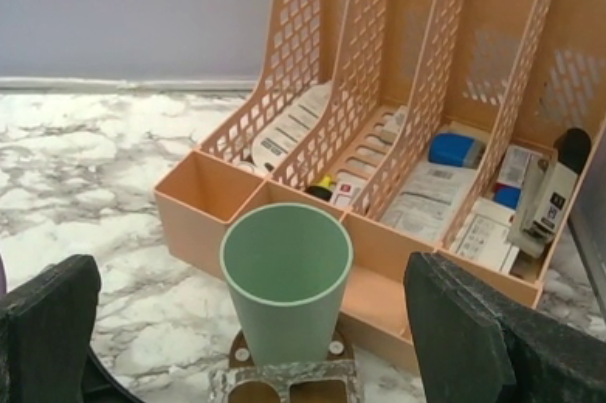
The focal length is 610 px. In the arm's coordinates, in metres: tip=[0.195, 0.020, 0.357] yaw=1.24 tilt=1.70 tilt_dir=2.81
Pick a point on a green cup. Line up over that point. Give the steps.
Green cup: pixel (287, 254)
Going straight down, the gripper lands: below the image
Gap right in the image ≈ 0.010 m
Gap up in the image ≈ 0.203 m
Image right, in the arm's axes = (cos(yaw), sin(yaw)) = (cos(1.24), sin(1.24)) = (0.325, 0.946)
Image up, in the arm's axes = (-sin(yaw), cos(yaw)) = (-0.946, 0.325)
Move = gap right * image right + gap up * image up = 0.010 * (0.325, 0.946) + 0.203 * (-0.946, 0.325) = (-0.189, 0.075) m
New position = tip + move = (0.195, 0.020) + (-0.189, 0.075) = (0.006, 0.095) m
Distance to move = sqrt((-0.189)^2 + 0.075^2) = 0.203 m
Already lined up (within 0.02 m)? 0.203 >= 0.02, so no
